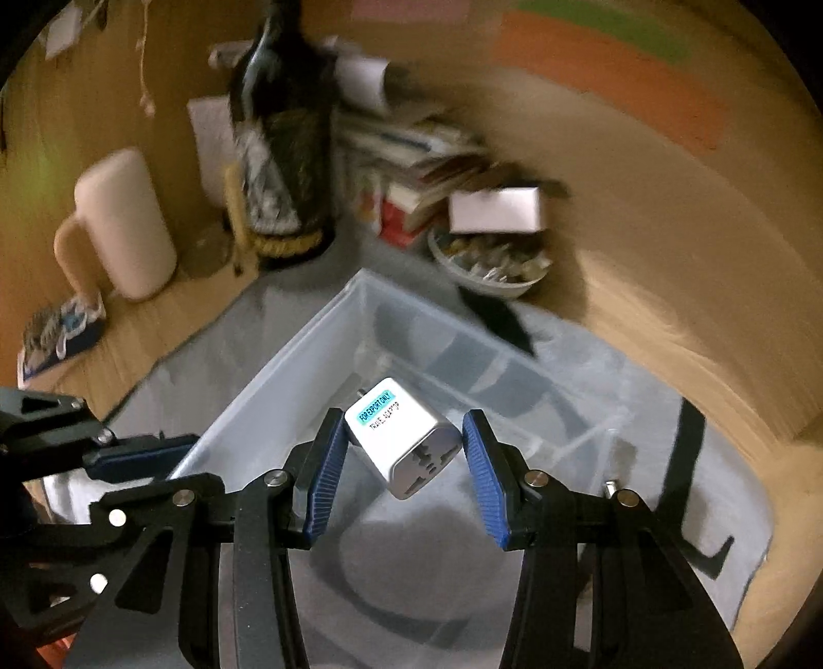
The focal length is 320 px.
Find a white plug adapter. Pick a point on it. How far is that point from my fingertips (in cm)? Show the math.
Where the fingertips would meet: pixel (406, 428), depth ≈ 12.9 cm
White plug adapter: pixel (407, 440), depth ≈ 9.6 cm
Ahead = object depth - fingertip depth = 9.6 - 12.9 = -3.3 cm
Right of the fingertips ≈ 0.0 cm
Down from the fingertips ≈ -0.5 cm
Total distance = √(ahead² + right² + down²) = √((-3.3)² + 0.0² + (-0.5)²) = 3.3 cm
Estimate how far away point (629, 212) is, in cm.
21.0
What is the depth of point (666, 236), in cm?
19.6
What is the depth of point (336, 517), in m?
0.16
